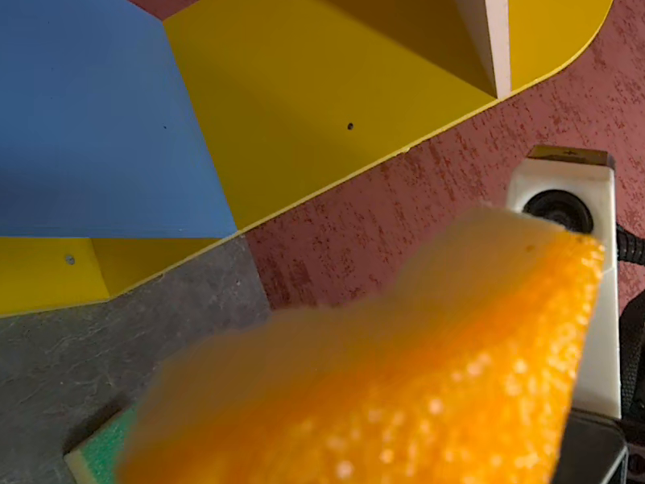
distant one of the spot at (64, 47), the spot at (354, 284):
The spot at (354, 284).
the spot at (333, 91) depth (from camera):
47.1 cm.
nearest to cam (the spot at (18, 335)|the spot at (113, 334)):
The spot at (18, 335).
